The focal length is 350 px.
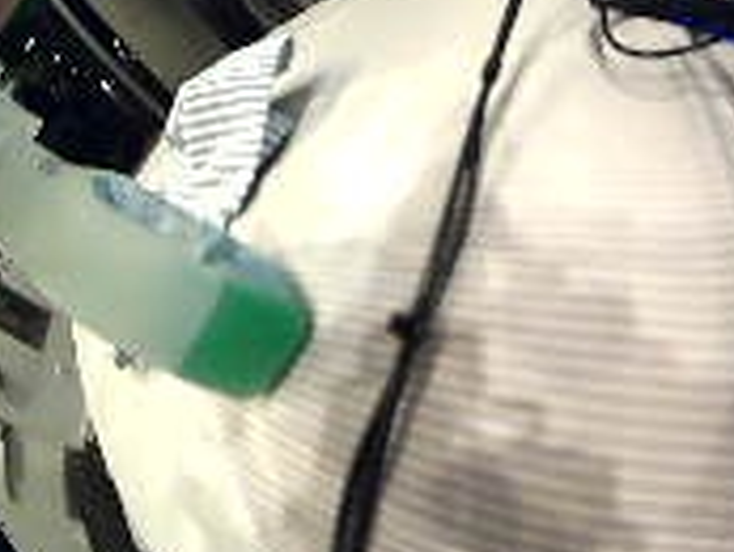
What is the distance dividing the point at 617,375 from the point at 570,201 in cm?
6.5

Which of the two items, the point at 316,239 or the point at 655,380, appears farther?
the point at 316,239

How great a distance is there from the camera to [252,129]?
246mm

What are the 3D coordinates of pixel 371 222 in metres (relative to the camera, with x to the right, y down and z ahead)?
(0.002, -0.025, 0.163)

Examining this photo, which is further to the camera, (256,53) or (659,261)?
(256,53)

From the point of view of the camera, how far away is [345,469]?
0.12 metres

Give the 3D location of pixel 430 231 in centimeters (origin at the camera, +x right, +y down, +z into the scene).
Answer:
(2.6, -1.8, 14.0)

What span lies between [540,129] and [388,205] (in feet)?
0.26

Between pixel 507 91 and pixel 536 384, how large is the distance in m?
0.15

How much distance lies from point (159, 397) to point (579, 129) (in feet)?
0.98

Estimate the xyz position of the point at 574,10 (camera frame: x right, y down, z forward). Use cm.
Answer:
(13.5, -18.3, 15.9)

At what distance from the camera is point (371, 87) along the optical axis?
0.783 feet

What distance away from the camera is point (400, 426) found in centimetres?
11.1

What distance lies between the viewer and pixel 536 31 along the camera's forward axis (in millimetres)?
168

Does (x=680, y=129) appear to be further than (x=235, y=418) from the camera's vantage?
No

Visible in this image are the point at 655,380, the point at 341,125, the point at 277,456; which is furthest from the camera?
the point at 341,125

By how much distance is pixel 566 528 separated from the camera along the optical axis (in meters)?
0.07

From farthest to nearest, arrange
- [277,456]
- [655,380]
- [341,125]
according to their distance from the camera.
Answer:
1. [341,125]
2. [277,456]
3. [655,380]

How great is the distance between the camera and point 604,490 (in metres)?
0.07

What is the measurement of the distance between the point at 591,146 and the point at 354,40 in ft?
1.06

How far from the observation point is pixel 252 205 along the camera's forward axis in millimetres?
242

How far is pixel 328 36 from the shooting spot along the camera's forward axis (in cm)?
39.9

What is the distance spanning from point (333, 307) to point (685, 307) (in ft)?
0.44
